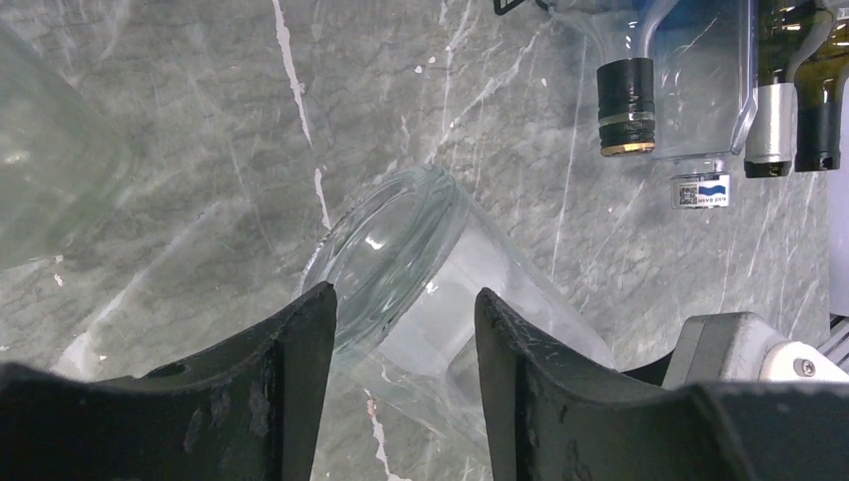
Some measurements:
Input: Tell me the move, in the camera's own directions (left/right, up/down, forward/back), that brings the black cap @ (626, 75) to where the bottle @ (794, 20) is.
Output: right: 15.5 cm / up: 6.8 cm / forward: 7.4 cm
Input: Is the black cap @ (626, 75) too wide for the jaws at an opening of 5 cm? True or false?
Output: false
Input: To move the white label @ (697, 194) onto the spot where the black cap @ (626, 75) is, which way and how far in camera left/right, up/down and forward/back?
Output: left: 6.7 cm / up: 5.9 cm / back: 4.4 cm
